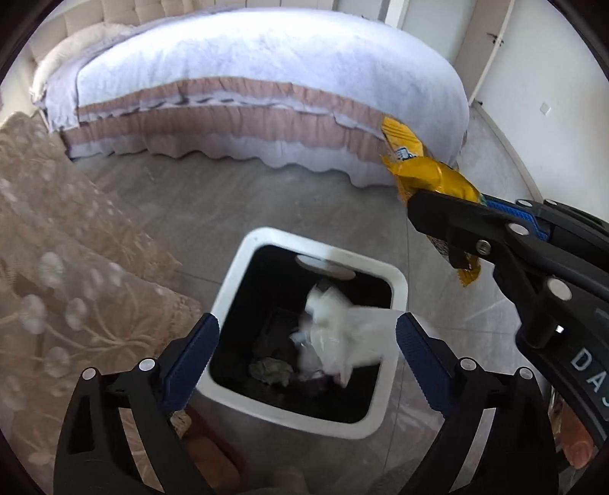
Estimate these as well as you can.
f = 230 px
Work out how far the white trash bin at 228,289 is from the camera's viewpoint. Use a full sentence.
The white trash bin at 228,289 is at a depth of 0.241m.

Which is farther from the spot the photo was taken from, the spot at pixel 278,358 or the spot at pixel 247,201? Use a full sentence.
Comparing how far the spot at pixel 278,358 and the spot at pixel 247,201 are from the camera, the farther is the spot at pixel 247,201.

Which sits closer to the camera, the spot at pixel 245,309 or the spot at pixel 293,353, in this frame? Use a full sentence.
Of the two, the spot at pixel 245,309 and the spot at pixel 293,353, the one nearest the camera is the spot at pixel 245,309.

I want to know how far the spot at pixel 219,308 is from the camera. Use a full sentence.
The estimated depth of the spot at pixel 219,308 from the camera is 0.230m.

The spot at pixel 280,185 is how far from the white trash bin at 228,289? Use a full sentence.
The 3D distance between the white trash bin at 228,289 and the spot at pixel 280,185 comes to 0.519m.

